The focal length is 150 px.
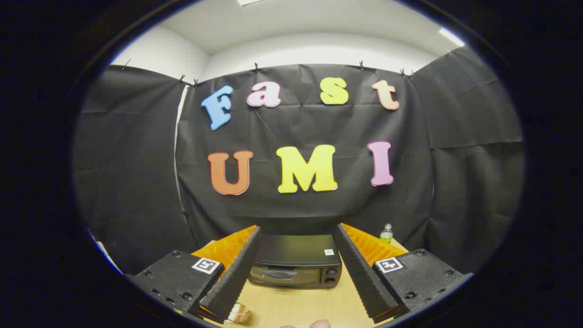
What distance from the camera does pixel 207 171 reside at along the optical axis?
0.930 meters

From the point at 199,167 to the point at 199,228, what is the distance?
1.688ft

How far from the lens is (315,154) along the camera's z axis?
89.4cm

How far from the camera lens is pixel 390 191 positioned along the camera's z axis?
0.801m

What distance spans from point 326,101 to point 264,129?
44.1cm

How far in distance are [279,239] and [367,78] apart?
1243 millimetres

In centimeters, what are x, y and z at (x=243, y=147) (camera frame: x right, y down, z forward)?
(-30.7, -12.3, 93.2)

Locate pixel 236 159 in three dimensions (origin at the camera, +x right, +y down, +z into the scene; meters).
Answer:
(-0.345, -0.034, 0.923)

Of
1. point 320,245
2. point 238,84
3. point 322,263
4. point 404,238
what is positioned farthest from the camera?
point 238,84

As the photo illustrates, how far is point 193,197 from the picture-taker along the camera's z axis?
2.882 ft

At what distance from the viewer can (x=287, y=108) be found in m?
0.921

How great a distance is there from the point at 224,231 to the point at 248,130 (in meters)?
0.776

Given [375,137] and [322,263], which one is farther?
[375,137]

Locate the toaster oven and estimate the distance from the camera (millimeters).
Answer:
[296, 262], 390 millimeters

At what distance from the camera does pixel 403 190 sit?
2.550ft

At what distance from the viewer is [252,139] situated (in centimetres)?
93.1

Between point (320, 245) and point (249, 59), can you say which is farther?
point (249, 59)

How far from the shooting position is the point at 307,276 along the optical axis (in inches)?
13.70
